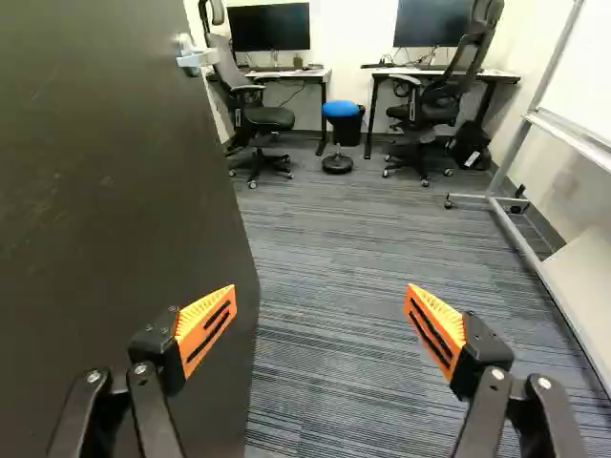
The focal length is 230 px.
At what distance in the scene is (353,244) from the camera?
1.480 m

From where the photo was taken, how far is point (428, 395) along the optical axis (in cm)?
85.1

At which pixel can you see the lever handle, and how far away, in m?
(197, 58), 0.454 m

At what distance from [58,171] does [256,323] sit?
0.963 meters

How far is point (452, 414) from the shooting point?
80.3cm

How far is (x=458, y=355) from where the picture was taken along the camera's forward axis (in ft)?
0.372

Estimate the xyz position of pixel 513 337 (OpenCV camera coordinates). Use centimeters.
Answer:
(90.1, 44.6, 100.0)

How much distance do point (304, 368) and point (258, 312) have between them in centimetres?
34.0

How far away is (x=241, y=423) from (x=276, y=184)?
1778 millimetres

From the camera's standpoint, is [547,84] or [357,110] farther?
[357,110]

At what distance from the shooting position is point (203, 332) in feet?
0.474

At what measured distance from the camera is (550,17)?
154.6 centimetres

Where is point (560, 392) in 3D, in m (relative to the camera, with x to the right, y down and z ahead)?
(0.104, 0.065, 0.089)

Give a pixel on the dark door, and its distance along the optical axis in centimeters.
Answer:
[115,191], 28.2 centimeters

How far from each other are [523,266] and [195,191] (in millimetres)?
1712

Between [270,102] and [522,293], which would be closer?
[522,293]

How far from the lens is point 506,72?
1.981 m

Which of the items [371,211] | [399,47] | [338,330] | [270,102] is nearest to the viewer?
[338,330]

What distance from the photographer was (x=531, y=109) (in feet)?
4.184
